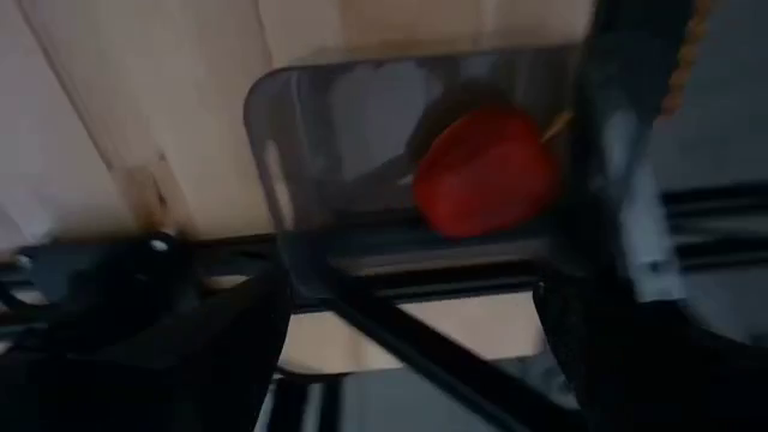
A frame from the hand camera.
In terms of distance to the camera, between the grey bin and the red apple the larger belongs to the grey bin.
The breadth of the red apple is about 81 mm.
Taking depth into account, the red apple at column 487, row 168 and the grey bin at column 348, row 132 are 100 mm apart.
